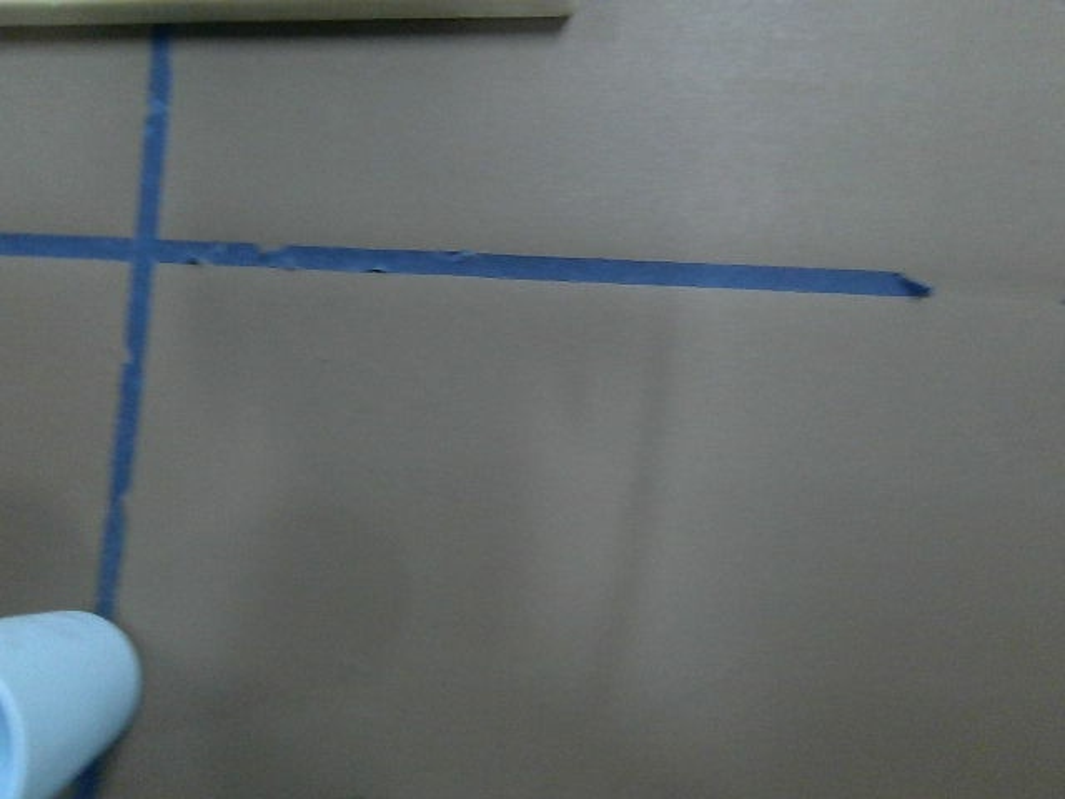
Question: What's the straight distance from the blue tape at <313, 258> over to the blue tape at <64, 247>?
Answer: About 10.7 cm, straight-line.

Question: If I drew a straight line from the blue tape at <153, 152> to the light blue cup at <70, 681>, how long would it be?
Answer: Estimated: 21.0 cm.

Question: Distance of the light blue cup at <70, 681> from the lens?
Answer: It's roughly 26.4 cm from the lens.

